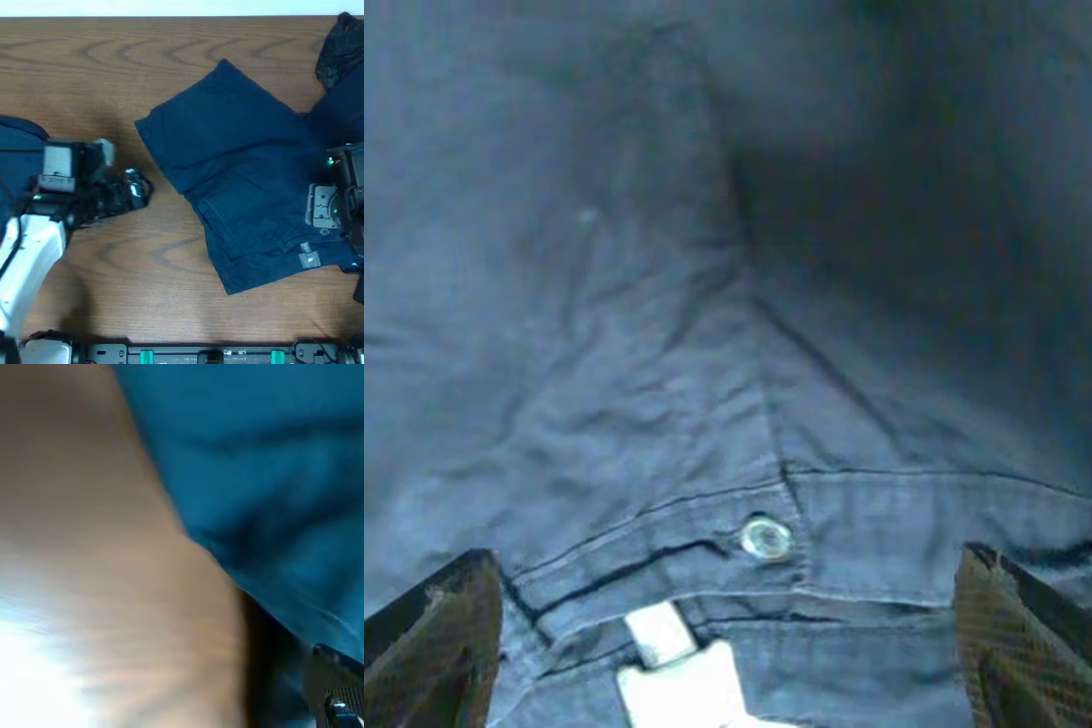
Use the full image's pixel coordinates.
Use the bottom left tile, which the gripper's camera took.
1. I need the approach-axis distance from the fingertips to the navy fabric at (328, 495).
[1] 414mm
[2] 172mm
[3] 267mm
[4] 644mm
[2] 172mm
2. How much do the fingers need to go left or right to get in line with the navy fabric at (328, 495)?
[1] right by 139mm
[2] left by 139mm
[1] right by 139mm
